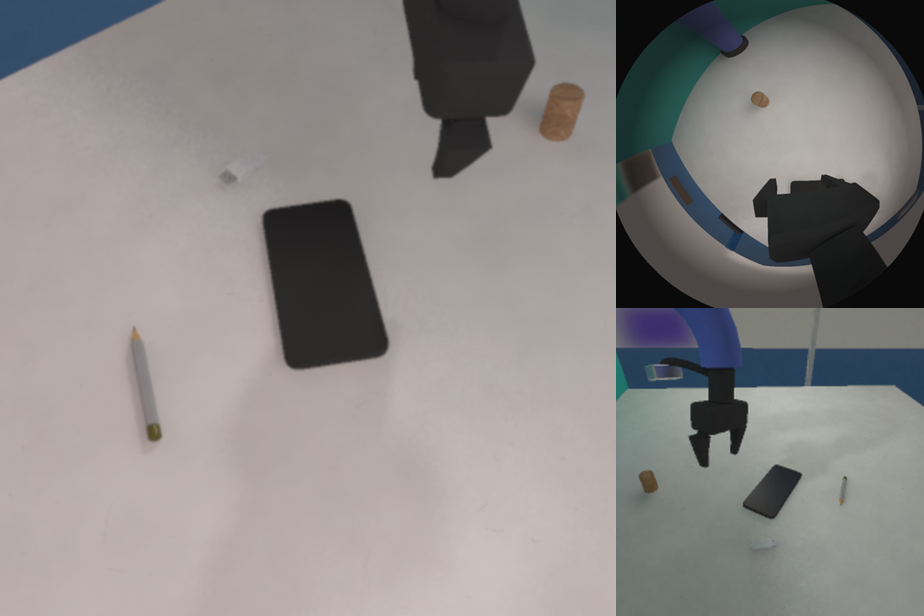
Check which of the spot at pixel (802, 74) and the spot at pixel (734, 176) is farther from the camera.
the spot at pixel (734, 176)

which one closer to camera, the spot at pixel (828, 141) or the cylinder at (759, 99)?
the cylinder at (759, 99)

depth of the spot at pixel (758, 211)
Report lengths in centimetres. Roughly is fine.
about 10 cm

Estimate depth: the spot at pixel (869, 98). Report lengths in centimetres. Roughly is fine.
about 15 cm

What's the range from the camera to the spot at pixel (720, 112), in centimetres? Roughly is fine.
about 25 cm

what depth is the spot at pixel (768, 170) at
Report lengths in centimetres. Roughly is fine.
about 27 cm

Estimate the distance that separates the cylinder at (759, 99) and the spot at pixel (802, 74). Report lengths in centimetres. Roughly is fine.
about 12 cm

What is the distance between the spot at pixel (734, 176) and the spot at pixel (758, 211), measured point to point, in centimetres? Roughly is fine.
about 23 cm

